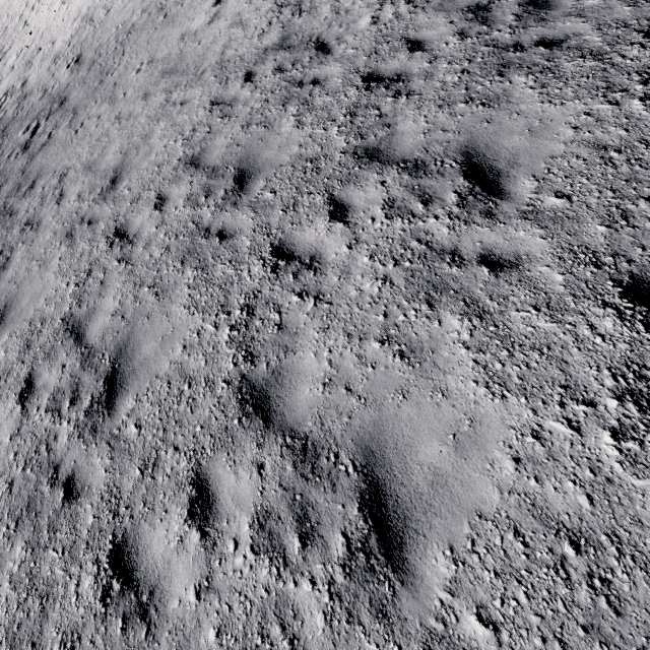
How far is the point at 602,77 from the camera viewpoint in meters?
4.28

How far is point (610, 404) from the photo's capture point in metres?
2.67

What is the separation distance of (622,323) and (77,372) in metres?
6.94

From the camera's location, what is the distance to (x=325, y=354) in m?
3.77

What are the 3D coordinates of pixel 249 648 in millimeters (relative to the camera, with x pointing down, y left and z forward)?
(2716, 635, 2729)

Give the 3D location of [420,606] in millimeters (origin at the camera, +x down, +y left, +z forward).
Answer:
(2158, -735, 2488)

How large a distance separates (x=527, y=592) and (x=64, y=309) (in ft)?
25.2

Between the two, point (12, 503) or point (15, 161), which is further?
point (15, 161)

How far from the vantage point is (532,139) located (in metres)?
4.20

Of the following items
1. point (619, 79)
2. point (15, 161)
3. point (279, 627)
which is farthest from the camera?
point (15, 161)

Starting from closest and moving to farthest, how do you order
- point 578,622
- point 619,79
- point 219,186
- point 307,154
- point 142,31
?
point 578,622 < point 619,79 < point 307,154 < point 219,186 < point 142,31

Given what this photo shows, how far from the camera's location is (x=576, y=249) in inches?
132

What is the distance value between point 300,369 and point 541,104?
483cm

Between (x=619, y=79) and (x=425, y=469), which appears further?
(x=619, y=79)

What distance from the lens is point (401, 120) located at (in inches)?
208

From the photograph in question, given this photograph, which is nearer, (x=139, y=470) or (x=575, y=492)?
(x=575, y=492)

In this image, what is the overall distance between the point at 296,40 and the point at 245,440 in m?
9.47

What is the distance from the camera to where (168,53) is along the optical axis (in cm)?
1096

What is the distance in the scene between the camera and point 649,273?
302cm

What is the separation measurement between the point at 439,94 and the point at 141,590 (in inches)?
300

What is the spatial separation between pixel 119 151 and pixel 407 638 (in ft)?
36.5

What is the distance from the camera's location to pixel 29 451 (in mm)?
4664

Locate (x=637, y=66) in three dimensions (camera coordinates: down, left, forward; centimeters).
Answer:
(-332, -401, 417)
